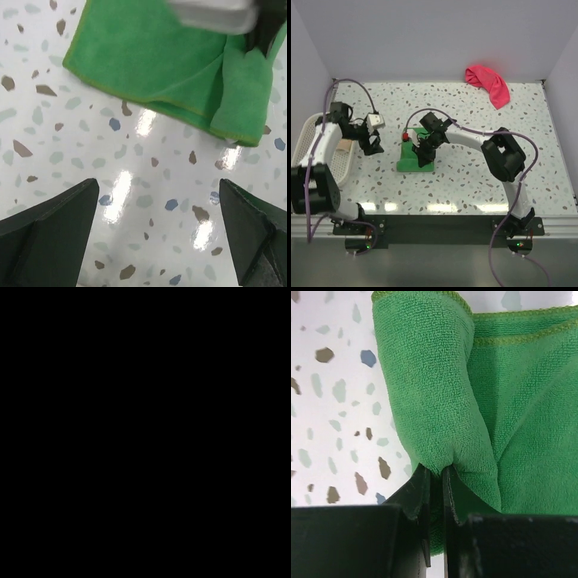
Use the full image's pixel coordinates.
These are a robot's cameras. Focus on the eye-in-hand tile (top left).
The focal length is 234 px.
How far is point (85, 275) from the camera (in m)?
0.265
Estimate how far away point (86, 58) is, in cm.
27.1
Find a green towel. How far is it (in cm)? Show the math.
Location: (149, 59)
Edges: (75, 34), (271, 83)
Span in the image = √((271 − 75)² + (83 − 34)²) = 202 px
Real span ≈ 22.7 cm
Distance from the camera = focal length × real span ÷ span in the image = 234 × 22.7 ÷ 202 = 26.3 cm
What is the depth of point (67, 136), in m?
0.271
